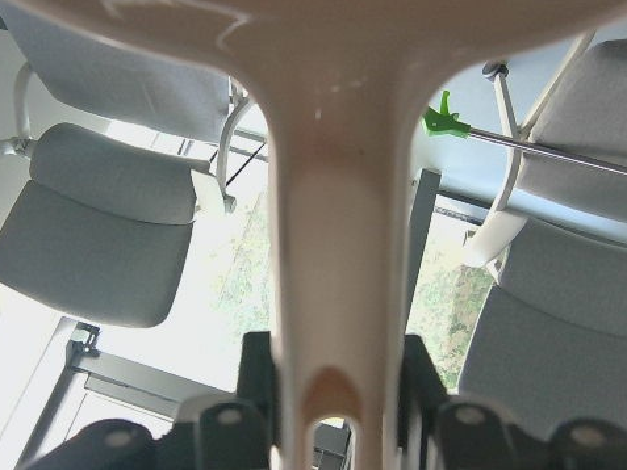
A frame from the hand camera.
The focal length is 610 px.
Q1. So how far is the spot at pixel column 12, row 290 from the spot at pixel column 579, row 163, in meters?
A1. 1.473 metres.

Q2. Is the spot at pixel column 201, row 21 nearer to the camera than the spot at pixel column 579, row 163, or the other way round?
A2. The spot at pixel column 201, row 21.

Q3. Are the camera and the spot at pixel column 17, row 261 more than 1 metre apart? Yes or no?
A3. Yes.

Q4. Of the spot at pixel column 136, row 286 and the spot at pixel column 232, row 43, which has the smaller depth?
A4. The spot at pixel column 232, row 43.

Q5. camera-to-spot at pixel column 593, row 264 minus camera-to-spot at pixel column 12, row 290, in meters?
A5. -0.500 metres.

